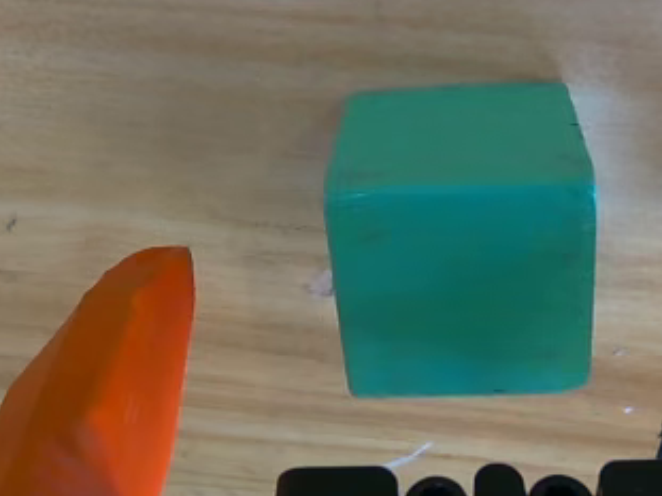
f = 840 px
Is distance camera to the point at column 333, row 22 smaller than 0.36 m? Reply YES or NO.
YES
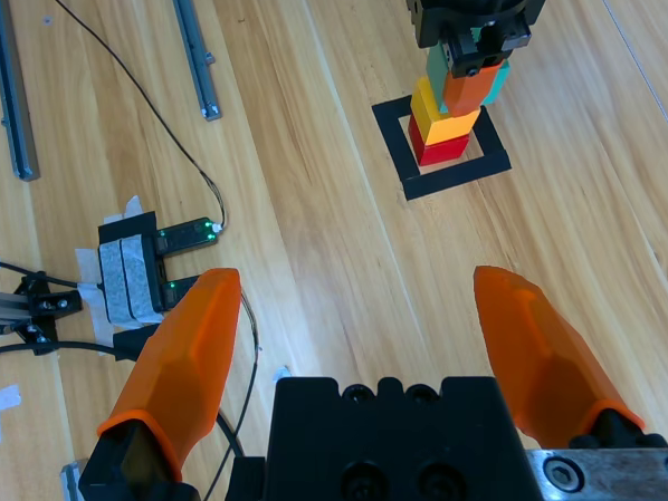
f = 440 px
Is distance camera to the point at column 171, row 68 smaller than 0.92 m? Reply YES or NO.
YES
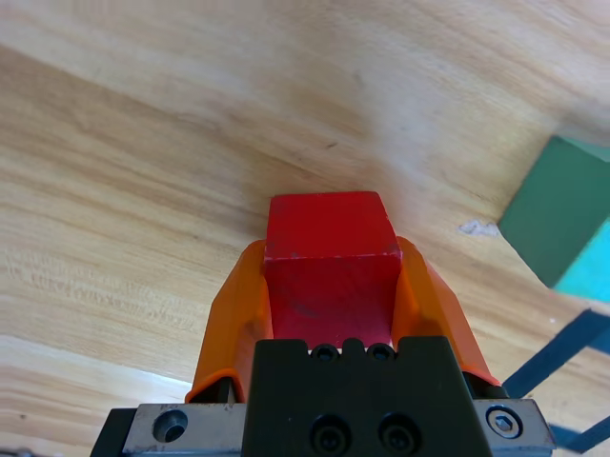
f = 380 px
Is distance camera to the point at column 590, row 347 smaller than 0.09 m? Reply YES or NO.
NO
